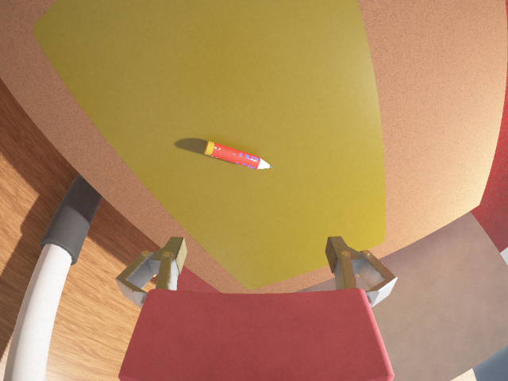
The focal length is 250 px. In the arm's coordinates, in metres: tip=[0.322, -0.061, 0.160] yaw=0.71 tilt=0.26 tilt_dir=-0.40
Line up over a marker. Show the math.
Marker: pixel (234, 155)
Going straight down, the gripper lands at: (239, 132)
Offset right in the picture: about -0.008 m
Offset up in the picture: about -0.023 m
Picture right, in the arm's axes = (cos(yaw), sin(yaw)) = (cos(0.71), sin(0.71)) = (0.758, 0.652)
Picture up, in the arm's axes = (-sin(yaw), cos(yaw)) = (-0.652, 0.758)
Move = offset right * picture right + offset up * picture up = -0.008 * (0.758, 0.652) + (-0.023) * (-0.652, 0.758) = (0.009, -0.023) m
New position = tip + move = (0.322, -0.061) + (0.009, -0.023) = (0.331, -0.084) m
Length of the move = sqrt(0.009^2 + (-0.023)^2) = 0.025 m
Lined up already (within 0.02 m)? 0.025 >= 0.02, so no
